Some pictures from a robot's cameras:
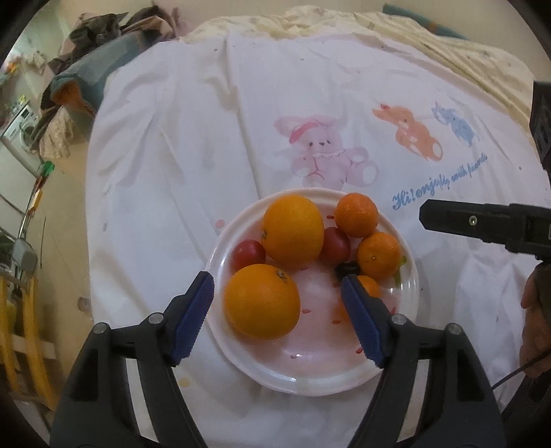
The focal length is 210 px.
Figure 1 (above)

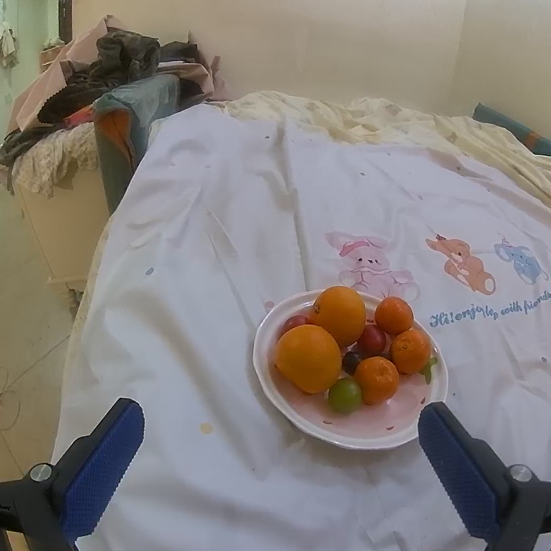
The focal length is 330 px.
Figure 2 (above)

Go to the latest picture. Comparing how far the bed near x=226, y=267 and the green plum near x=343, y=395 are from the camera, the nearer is the green plum.
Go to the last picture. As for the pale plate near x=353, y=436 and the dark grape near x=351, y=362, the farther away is the dark grape.
